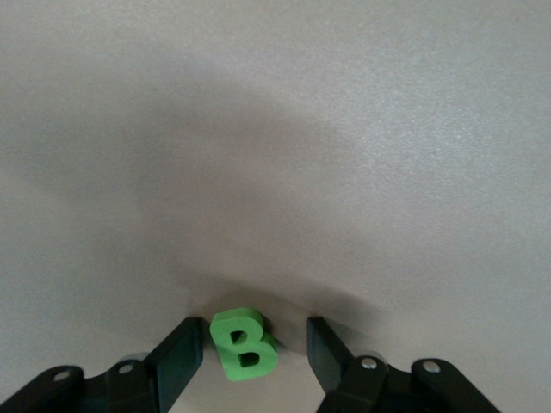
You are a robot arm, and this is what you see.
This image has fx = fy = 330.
The camera's distance to pixel column 259, row 320 comes out to 5.6 inches.
The estimated depth of pixel column 306, row 115 from the camera is 5.0 inches.
Pixel column 106, row 20 sits 4.7 inches from the camera.
The direct distance between pixel column 304, row 247 and pixel column 443, row 225 works out to 2.3 inches.
From the lens, pixel column 304, row 247 is about 5.5 inches away.
